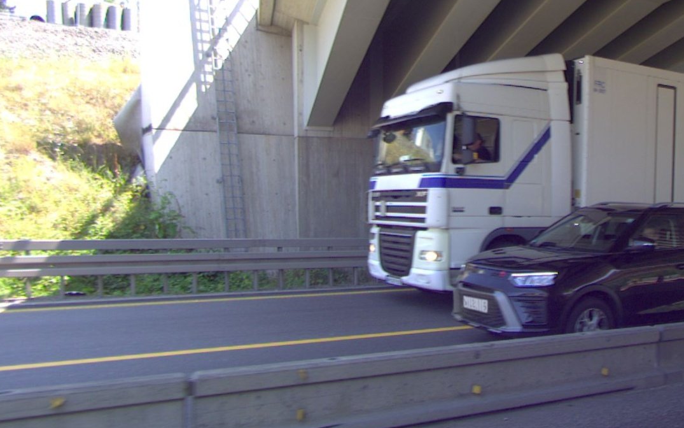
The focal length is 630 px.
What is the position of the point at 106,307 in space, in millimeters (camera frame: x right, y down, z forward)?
(-3274, 1279, 9490)

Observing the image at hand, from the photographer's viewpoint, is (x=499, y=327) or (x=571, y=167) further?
(x=571, y=167)

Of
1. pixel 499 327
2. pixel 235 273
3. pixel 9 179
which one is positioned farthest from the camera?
pixel 9 179

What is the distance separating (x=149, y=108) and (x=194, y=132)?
118cm

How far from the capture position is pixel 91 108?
18114mm

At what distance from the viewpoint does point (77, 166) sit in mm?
16011

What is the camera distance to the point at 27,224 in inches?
548

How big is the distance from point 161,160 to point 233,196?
196 centimetres

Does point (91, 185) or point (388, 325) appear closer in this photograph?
point (388, 325)

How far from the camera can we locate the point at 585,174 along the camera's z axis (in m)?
9.98

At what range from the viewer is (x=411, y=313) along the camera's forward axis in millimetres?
8828

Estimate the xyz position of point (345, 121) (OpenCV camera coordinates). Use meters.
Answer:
(0.14, -2.52, 17.99)

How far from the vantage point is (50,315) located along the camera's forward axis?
8819 mm

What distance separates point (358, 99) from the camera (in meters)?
18.1

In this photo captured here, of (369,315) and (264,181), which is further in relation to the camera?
(264,181)

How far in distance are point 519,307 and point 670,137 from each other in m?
6.28

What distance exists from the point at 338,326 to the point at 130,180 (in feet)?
30.2

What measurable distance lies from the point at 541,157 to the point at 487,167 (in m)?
1.05

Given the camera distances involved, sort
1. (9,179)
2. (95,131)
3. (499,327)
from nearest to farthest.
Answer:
(499,327) → (9,179) → (95,131)

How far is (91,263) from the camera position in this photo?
10.7 metres

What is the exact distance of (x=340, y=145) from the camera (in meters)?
18.0

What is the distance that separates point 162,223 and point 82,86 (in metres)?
5.78

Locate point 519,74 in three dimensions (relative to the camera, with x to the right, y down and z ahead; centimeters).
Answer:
(289, -218, 988)
